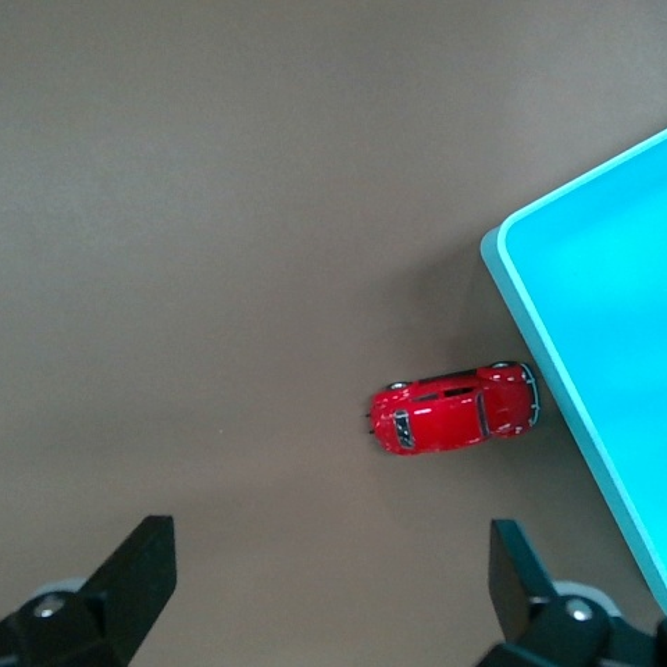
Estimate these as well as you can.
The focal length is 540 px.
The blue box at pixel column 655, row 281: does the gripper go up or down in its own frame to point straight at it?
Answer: Up.
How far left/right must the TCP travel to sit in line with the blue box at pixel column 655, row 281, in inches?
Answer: Right by 7.8in.
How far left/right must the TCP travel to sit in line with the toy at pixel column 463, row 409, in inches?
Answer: Right by 2.7in.
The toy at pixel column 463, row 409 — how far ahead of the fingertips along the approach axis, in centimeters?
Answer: Around 16.8cm.
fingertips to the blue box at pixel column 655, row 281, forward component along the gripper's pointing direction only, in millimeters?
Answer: Around 194mm.
